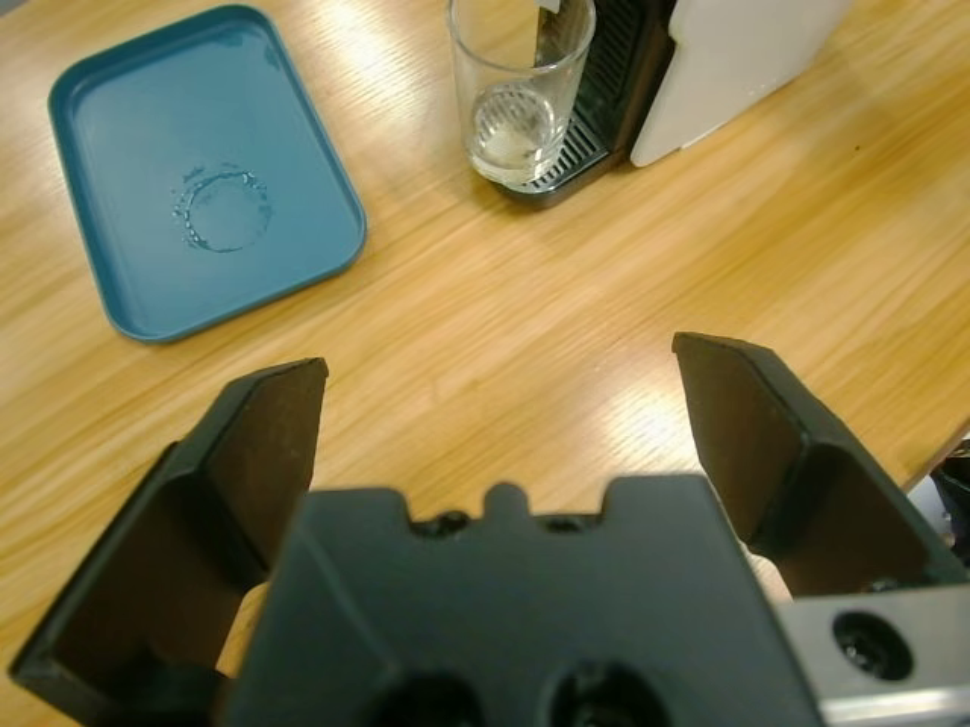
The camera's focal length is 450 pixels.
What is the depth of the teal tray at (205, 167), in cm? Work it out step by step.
True span ≈ 17.0 cm
Edges: (78, 221), (318, 121)
Apparent span = sqrt((318 - 78)^2 + (221 - 121)^2) = 260 px
Depth = focal length * true span / apparent span = 450 * 17.0 / 260 = 29.4 cm
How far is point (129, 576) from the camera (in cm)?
6.2
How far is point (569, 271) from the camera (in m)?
0.304
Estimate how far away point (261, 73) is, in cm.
32.5
